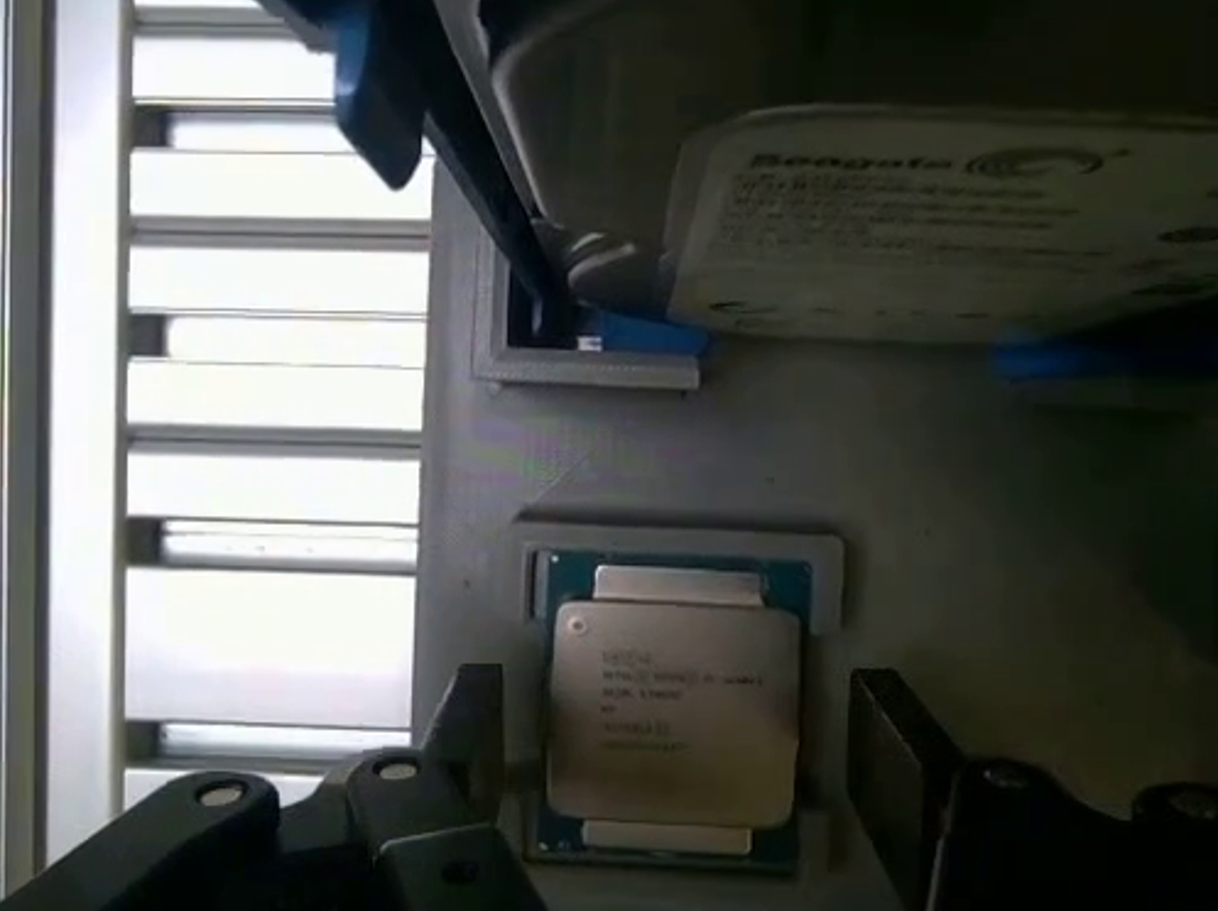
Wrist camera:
Width of the small square silver-topped cpu please. In inches, please. Answer in a sentence.
Answer:
The breadth of the small square silver-topped cpu is about 1.7 inches.
Estimate how far from the lens the small square silver-topped cpu is. In inches, please. Answer in a sentence.
Answer:
The small square silver-topped cpu has a depth from the camera of 6.4 inches.
